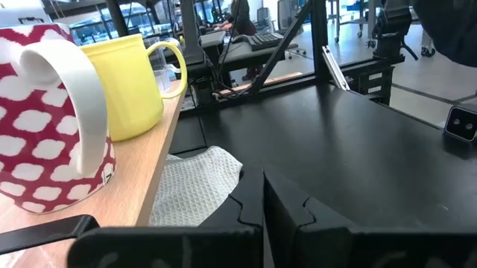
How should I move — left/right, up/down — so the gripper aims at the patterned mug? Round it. 12 centimetres left / 2 centimetres up
